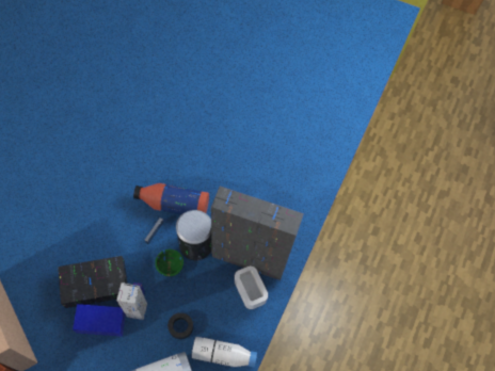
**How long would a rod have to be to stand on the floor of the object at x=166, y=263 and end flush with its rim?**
1.5 cm

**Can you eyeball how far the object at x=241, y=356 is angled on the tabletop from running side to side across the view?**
10 degrees

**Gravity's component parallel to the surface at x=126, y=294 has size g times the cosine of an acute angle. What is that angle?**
90 degrees

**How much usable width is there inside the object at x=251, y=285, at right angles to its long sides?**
3.1 cm

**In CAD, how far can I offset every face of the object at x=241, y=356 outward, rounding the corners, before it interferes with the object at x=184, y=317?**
1.6 cm

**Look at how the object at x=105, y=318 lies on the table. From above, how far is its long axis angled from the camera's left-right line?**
3 degrees

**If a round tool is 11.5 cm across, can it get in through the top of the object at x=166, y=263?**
no

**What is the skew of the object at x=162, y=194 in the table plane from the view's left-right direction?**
11 degrees

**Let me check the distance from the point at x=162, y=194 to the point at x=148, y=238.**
10.0 cm

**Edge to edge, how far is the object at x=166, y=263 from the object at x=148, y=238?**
3.8 cm

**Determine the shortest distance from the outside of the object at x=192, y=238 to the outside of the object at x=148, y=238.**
5.4 cm

